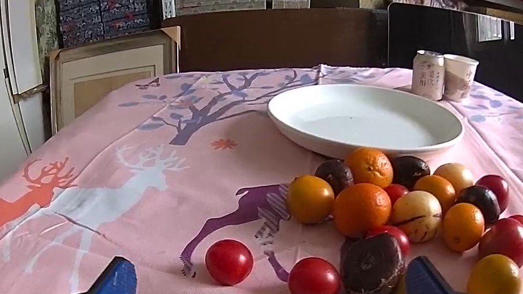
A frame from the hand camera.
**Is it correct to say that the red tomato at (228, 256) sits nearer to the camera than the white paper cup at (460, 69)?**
Yes.

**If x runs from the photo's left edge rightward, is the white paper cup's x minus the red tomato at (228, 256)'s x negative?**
No.

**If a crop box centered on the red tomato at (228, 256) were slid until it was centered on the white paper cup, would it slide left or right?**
Right.

